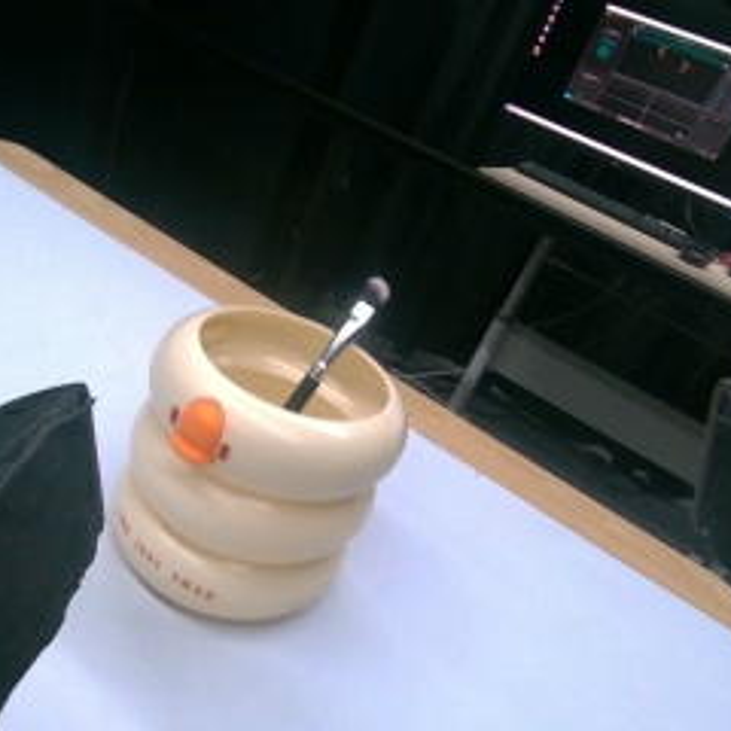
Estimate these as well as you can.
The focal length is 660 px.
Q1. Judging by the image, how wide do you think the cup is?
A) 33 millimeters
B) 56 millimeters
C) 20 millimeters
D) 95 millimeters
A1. D)

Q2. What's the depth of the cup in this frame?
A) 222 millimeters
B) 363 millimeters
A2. A)

